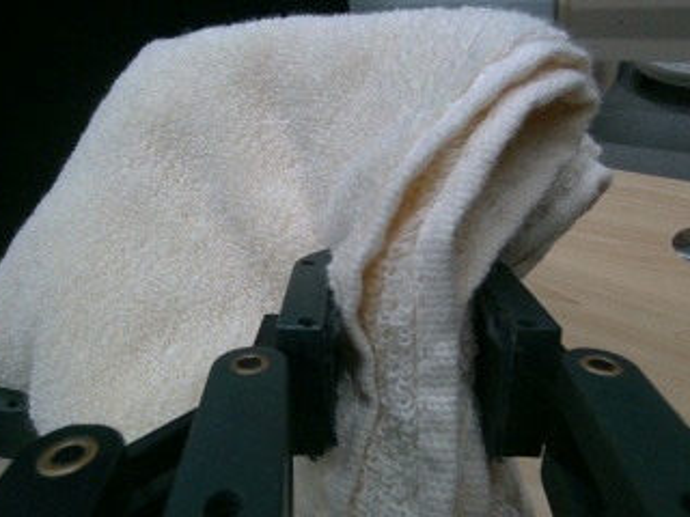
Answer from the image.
Looking at the spot at (378, 253) and the spot at (637, 311), what sits nearer the lens is the spot at (378, 253).
The spot at (346, 393) lies at a distance from the spot at (678, 410) of about 282 millimetres.
In the real scene, the spot at (300, 291) and the spot at (617, 263) are separated by 364 millimetres, point to point.
